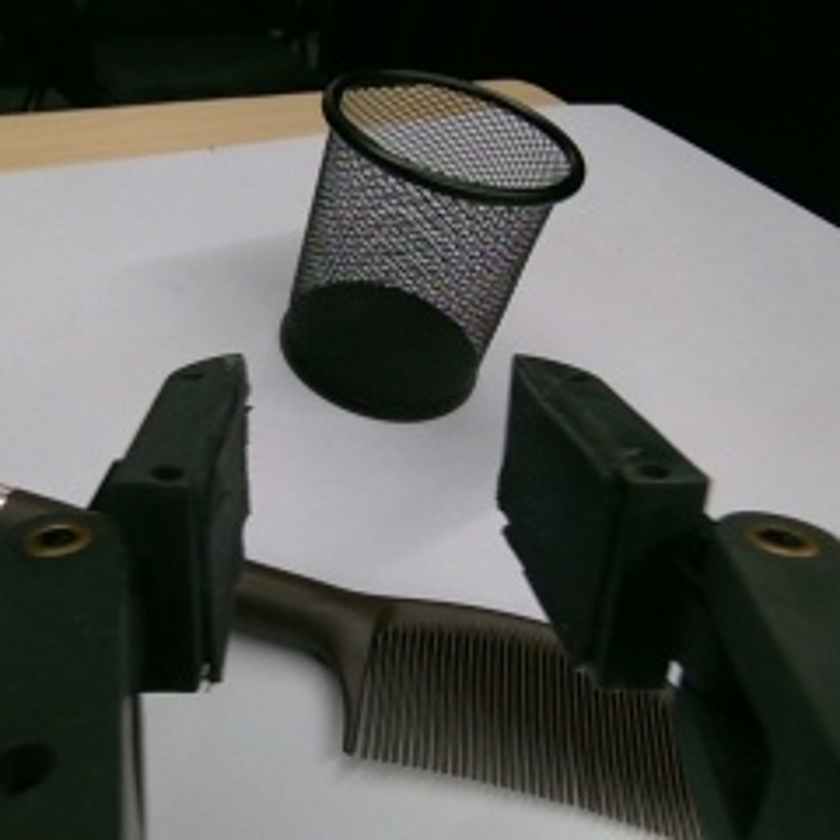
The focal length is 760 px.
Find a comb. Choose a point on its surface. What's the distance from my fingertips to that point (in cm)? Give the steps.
Where the fingertips would meet: at (397, 463), depth ≈ 11.2 cm
Comb: at (474, 708), depth ≈ 20.2 cm
Ahead = object depth - fingertip depth = 20.2 - 11.2 = 9.0 cm
Right of the fingertips ≈ 2.9 cm
Down from the fingertips ≈ 7.1 cm
Total distance = √(ahead² + right² + down²) = √(9.0² + 2.9² + 7.1²) = 11.8 cm
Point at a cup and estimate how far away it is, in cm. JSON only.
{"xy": [425, 288], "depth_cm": 24.8}
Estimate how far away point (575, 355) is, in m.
0.346
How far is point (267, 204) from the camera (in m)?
0.382
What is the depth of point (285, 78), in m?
1.036
